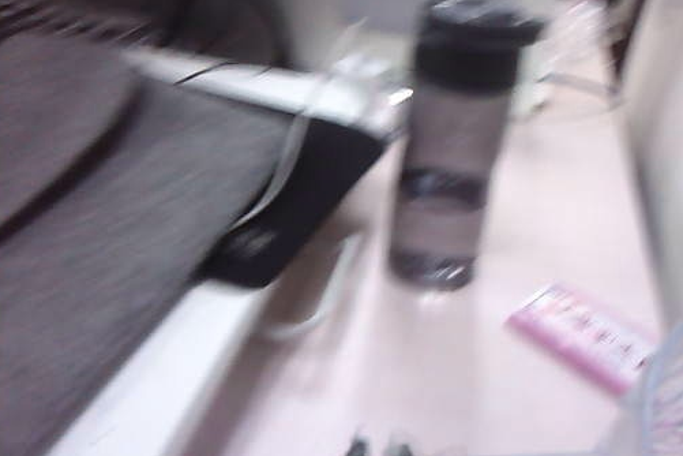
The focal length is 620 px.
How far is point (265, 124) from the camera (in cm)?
44.3
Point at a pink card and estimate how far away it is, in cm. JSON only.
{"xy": [588, 337], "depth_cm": 41.4}
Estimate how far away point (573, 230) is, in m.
0.536
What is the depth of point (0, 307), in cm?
28.6
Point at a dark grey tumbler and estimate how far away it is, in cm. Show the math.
Location: (458, 146)
Edge pixels: (406, 115), (502, 143)
Apparent size = √((502 − 406)² + (143 − 115)²) = 100 px
True size ≈ 6.4 cm
Distance = focal length × true size ÷ apparent size = 620 × 6.4 ÷ 100 = 39.7 cm
